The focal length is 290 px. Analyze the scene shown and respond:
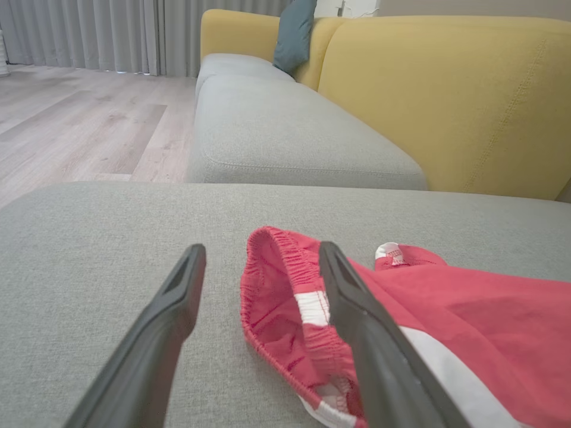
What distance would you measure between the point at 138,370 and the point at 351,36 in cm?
146.4

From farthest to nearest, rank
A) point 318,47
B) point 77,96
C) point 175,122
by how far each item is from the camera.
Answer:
point 77,96 → point 175,122 → point 318,47

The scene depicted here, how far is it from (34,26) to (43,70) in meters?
0.495

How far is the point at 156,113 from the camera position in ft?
6.450

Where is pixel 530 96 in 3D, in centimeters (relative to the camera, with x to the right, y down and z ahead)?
(47.6, -23.0, 59.3)

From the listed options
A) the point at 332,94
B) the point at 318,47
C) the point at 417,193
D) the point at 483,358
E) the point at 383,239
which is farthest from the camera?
the point at 318,47

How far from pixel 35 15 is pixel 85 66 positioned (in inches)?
24.20

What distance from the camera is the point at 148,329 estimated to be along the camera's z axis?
0.065 metres

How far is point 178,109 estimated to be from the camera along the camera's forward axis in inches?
83.53

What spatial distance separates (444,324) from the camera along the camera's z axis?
174mm

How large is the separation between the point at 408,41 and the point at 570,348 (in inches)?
38.30

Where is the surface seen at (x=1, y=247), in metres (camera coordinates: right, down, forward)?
(-0.280, 0.033, 0.255)

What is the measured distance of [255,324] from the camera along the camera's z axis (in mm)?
193

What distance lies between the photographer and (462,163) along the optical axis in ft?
2.293

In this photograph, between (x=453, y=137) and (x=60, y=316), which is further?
(x=453, y=137)

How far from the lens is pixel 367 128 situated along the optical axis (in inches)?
35.87

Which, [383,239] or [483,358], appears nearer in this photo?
[483,358]

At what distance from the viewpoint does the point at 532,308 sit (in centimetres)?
17.7

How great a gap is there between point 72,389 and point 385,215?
37.2cm

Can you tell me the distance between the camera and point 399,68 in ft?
3.033

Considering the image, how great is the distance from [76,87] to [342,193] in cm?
279.7

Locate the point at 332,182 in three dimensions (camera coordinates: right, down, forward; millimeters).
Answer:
(101, -69, 645)

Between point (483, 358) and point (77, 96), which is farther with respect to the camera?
point (77, 96)
